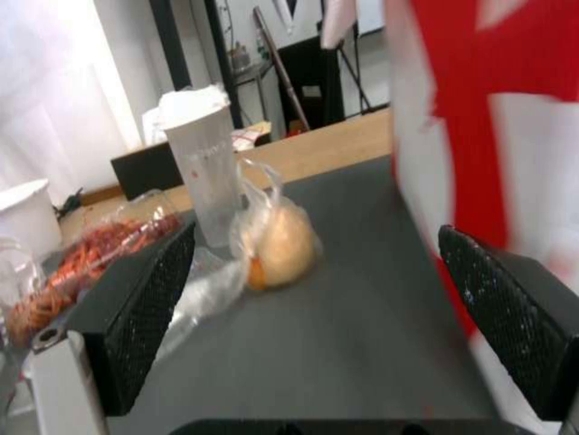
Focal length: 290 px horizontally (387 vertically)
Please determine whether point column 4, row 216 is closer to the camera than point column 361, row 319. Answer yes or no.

No

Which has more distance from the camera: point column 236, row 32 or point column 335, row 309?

The farther one is point column 236, row 32.

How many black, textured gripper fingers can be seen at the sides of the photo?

There are two black, textured gripper fingers.

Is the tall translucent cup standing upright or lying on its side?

Standing upright

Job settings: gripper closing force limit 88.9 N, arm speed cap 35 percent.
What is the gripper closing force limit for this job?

The gripper closing force limit is 88.9 N.

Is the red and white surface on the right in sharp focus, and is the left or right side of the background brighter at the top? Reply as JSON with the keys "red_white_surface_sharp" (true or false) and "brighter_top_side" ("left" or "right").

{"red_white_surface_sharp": false, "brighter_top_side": "left"}

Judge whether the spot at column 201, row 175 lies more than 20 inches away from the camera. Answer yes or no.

No

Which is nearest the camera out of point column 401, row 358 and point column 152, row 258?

Point column 152, row 258.

